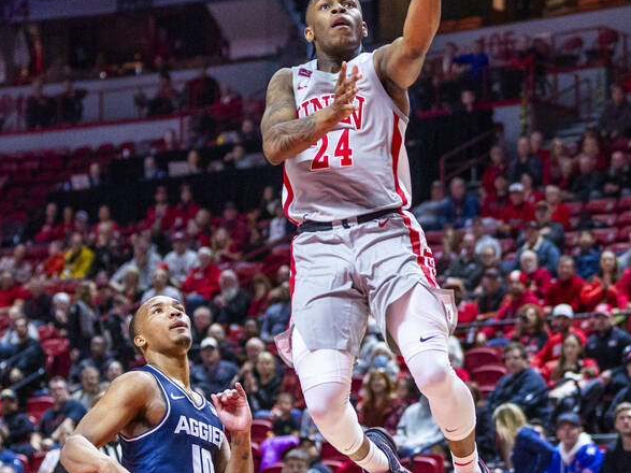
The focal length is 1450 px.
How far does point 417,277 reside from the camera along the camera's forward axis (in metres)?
5.26

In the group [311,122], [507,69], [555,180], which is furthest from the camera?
[507,69]

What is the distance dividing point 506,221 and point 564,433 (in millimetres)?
6764

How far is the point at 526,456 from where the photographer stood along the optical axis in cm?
1058

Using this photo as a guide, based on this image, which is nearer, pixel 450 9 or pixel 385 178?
pixel 385 178

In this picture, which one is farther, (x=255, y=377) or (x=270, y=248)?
(x=270, y=248)

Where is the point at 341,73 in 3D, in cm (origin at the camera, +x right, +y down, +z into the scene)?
(9, -54, 488)

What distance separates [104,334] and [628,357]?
22.9 feet

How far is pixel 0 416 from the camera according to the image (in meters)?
15.7

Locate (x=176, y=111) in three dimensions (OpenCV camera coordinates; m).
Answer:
(-2.61, -2.36, 27.79)

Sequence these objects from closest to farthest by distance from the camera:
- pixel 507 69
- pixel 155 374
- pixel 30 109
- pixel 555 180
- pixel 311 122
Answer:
pixel 311 122 → pixel 155 374 → pixel 555 180 → pixel 507 69 → pixel 30 109

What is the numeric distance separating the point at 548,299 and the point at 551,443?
10.5ft

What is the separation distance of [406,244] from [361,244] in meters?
0.17

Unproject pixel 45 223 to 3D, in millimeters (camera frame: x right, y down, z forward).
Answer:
(-4476, -216, 24481)

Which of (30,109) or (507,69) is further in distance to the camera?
(30,109)

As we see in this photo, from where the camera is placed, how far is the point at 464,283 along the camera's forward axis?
611 inches

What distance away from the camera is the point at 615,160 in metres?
18.0

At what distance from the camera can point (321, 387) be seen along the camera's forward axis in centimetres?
524

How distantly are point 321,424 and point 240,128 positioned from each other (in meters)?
20.1

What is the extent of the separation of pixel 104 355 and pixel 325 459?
3.90m

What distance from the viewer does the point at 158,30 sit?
31.4m

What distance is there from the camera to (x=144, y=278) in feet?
63.2

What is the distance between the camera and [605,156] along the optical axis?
1906cm
